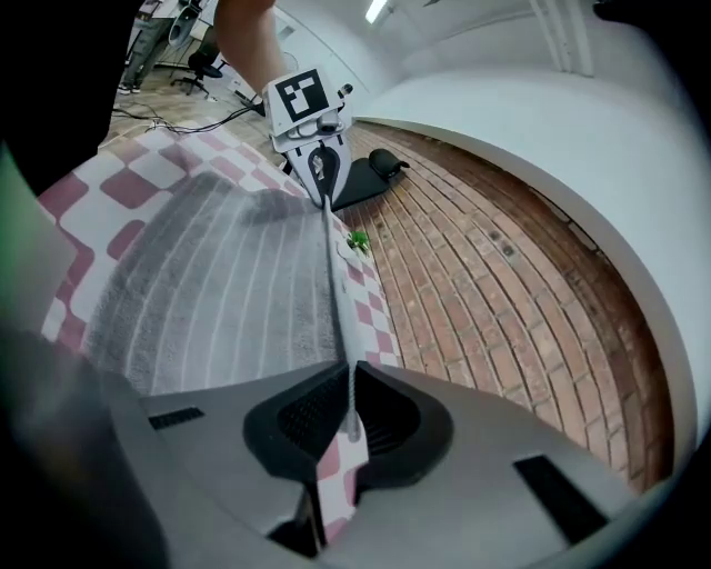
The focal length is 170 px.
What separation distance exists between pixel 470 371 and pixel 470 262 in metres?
0.327

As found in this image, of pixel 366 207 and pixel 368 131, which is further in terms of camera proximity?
pixel 368 131

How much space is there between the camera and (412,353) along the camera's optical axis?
0.480m

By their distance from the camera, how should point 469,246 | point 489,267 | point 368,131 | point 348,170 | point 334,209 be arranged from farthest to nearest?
point 368,131 → point 334,209 → point 469,246 → point 489,267 → point 348,170

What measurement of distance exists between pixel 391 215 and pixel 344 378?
840mm

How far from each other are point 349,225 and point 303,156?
0.844 metres

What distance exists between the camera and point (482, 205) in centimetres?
51.5

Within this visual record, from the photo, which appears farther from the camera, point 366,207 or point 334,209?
point 366,207

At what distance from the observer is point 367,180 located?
34.34 inches

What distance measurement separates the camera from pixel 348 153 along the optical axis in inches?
8.72

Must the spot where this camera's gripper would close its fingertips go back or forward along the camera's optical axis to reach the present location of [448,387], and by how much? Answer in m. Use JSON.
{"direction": "back", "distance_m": 0.039}

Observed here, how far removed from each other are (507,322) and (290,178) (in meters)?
0.785

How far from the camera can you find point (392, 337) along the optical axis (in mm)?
516

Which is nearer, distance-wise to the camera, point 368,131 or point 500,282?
point 500,282

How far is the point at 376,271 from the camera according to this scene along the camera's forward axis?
27.33 inches

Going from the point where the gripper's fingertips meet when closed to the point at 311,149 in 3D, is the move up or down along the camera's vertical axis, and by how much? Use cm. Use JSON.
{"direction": "up", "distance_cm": 24.1}

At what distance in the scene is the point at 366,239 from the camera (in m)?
0.526

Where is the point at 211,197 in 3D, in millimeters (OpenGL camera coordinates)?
(-255, 148, -222)

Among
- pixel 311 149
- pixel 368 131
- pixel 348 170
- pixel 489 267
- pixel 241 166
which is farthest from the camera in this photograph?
pixel 368 131

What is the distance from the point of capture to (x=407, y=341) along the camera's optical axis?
1.668 feet

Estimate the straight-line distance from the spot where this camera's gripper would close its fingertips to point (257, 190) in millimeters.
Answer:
412

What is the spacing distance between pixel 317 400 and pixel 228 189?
0.385 meters

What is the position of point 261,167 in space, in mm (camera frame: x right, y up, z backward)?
(-272, 327, -388)

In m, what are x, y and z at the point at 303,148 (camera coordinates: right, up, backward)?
(-0.074, 0.187, -0.194)

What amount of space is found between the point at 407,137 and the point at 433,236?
1.137 m

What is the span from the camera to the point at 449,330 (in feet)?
1.449

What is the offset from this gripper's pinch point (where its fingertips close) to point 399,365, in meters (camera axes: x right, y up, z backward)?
(0.133, -0.194, -0.351)
